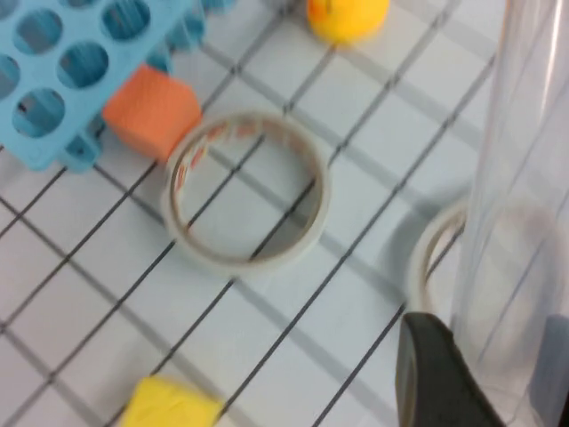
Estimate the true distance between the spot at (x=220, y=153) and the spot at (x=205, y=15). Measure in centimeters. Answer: Approximately 9.5 centimeters.
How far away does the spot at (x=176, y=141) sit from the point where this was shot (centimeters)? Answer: Around 29.7 centimeters.
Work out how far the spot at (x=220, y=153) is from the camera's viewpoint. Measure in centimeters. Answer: Close to 31.4 centimeters.
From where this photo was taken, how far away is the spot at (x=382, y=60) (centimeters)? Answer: Approximately 32.8 centimeters.
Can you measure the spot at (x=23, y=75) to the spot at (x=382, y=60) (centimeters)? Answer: ~19.9 centimeters
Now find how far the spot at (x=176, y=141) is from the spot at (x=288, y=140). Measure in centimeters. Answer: Close to 6.2 centimeters.
